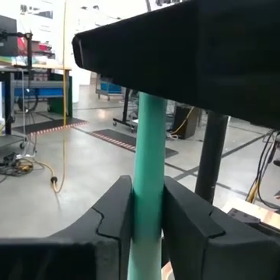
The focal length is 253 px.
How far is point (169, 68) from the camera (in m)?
0.071
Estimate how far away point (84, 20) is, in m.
5.296
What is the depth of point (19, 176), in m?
2.448
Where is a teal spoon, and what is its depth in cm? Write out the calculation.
Pixel: (148, 148)
Opposite edges: (132, 186), (163, 187)
Size in pixels = sqrt((163 - 132)^2 + (187 - 186)^2) = 31 px
True size ≈ 1.1 cm
Depth = focal length * true size / size in pixels = 253 * 1.1 / 31 = 9.0 cm
